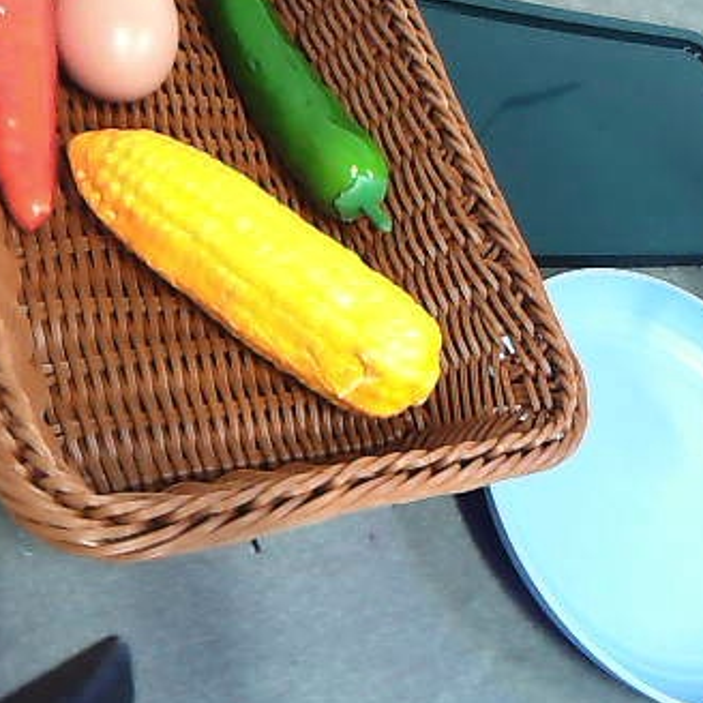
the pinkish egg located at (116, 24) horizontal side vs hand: left
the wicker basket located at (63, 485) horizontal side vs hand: left
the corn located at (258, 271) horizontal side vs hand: left
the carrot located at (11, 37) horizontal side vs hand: left
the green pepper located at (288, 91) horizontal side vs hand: left
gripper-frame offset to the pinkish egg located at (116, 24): left 11.2 centimetres / up 8.2 centimetres / forward 25.6 centimetres
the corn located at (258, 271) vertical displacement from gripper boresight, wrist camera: up 0.9 centimetres
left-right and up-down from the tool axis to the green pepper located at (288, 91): left 6.0 centimetres / up 6.0 centimetres
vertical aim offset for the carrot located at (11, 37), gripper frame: up 7.7 centimetres
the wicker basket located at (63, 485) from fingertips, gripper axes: left 9.2 centimetres / down 2.5 centimetres / forward 11.0 centimetres
